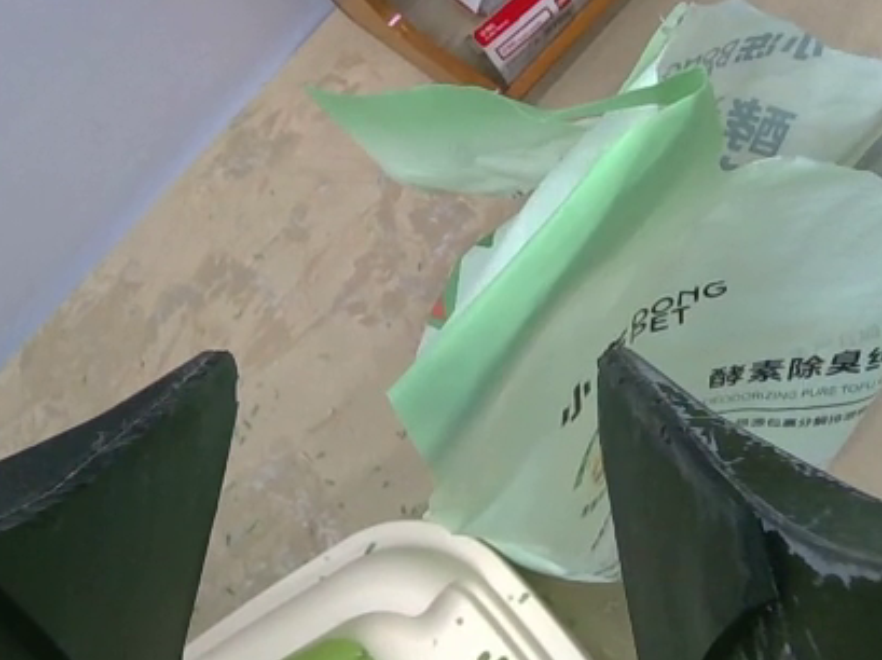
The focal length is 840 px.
Input: If air were blown at the bag at (697, 229) from the outside inward toward the photo's middle, which way would the bag at (697, 229) be pushed, left or right?
Output: Left
Input: Would you be wrong to say the bag at (697, 229) is in neither the centre nor the right of the picture?
Output: Yes
